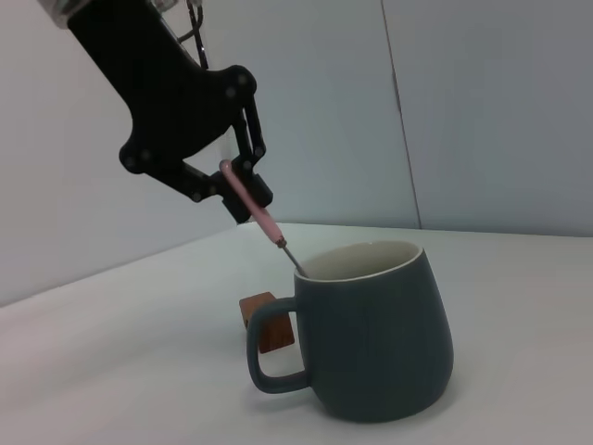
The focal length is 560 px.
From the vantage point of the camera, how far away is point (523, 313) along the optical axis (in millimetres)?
427

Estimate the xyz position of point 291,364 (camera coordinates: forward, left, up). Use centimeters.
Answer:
(42.4, 0.9, -10.6)

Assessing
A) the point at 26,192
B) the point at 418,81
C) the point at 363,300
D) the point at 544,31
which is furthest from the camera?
the point at 26,192

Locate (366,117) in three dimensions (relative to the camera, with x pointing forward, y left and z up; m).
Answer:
(0.740, -0.084, 0.140)

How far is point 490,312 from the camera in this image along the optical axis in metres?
0.439

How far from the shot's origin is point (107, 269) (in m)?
0.891

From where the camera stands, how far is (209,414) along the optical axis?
0.376 m

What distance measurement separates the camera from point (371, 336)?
311 millimetres

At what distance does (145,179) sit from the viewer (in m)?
0.916

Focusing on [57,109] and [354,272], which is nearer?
[354,272]

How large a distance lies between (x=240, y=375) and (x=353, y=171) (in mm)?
430

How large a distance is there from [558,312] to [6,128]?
0.735 meters

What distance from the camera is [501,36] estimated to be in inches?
22.28

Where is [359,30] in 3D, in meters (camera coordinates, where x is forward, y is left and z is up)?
(0.701, -0.071, 0.240)

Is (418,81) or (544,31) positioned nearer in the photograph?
(544,31)

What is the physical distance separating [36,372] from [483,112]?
1.691 feet

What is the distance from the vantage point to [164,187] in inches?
36.91

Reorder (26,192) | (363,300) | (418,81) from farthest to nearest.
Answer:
(26,192) → (418,81) → (363,300)

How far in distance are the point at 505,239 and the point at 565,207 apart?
70 mm

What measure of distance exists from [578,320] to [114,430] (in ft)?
1.081

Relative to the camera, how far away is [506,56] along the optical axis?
56.9 centimetres

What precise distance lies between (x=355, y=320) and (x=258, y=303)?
0.180 meters

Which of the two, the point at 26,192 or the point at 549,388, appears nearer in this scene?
the point at 549,388
